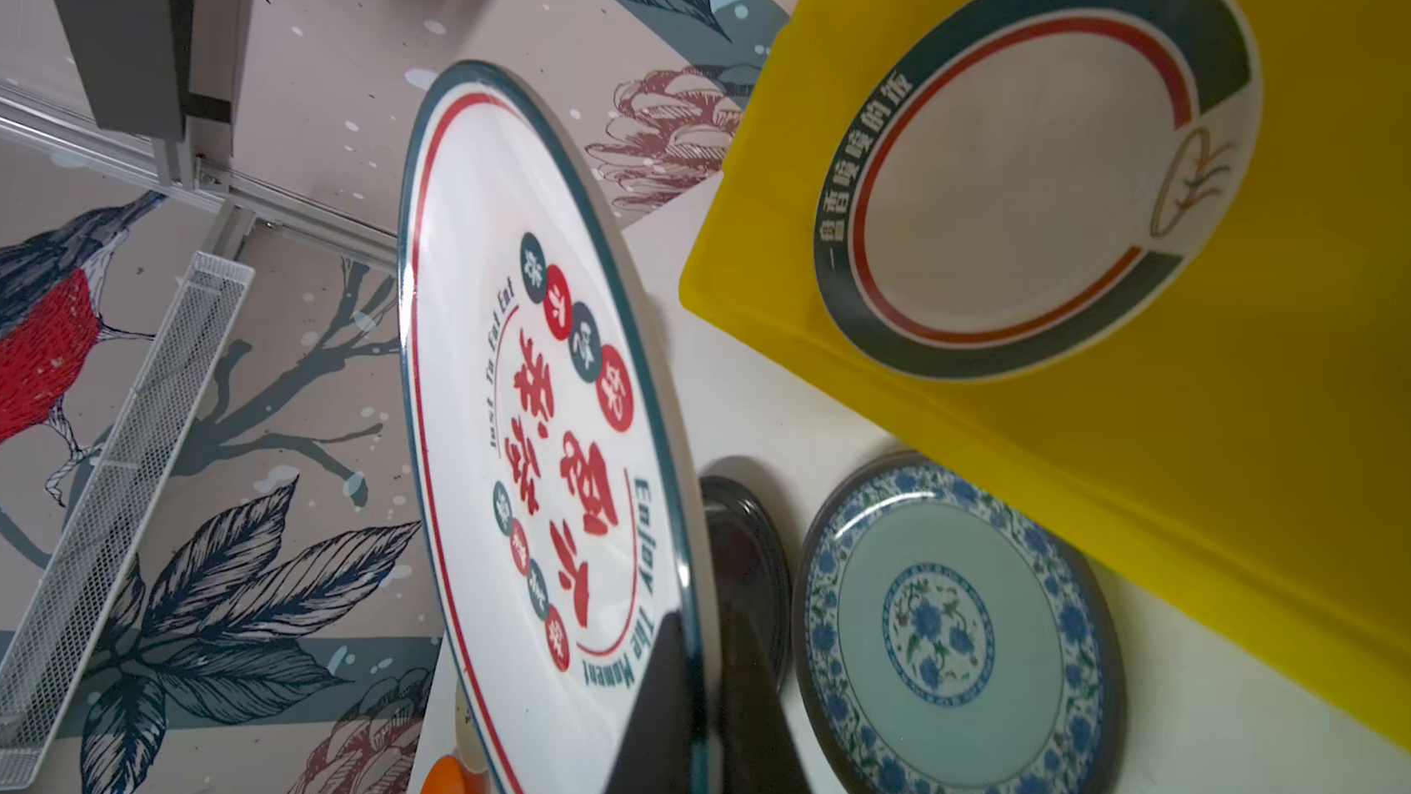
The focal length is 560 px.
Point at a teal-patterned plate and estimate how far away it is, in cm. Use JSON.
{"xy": [962, 685], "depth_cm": 24.3}
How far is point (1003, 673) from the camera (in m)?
0.232
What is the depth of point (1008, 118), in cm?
27.5
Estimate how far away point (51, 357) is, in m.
0.584
